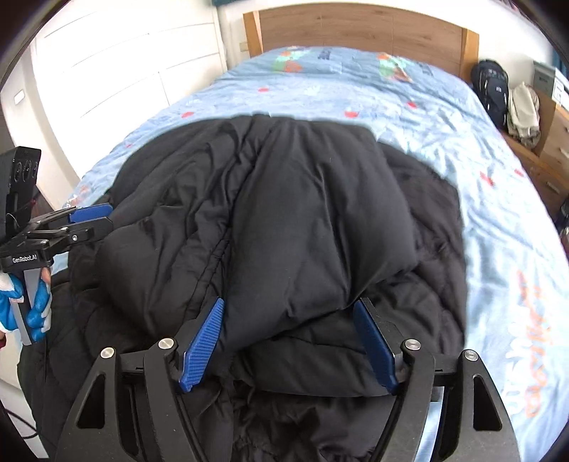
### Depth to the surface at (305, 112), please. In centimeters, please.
About 48.5 centimeters.

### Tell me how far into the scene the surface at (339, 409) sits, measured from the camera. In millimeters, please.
That's 94 millimeters.

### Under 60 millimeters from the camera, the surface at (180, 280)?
no

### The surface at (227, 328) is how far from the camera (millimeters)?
Around 101 millimeters.

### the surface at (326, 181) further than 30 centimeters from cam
no

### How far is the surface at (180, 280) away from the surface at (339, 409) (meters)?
Just about 0.119 meters.

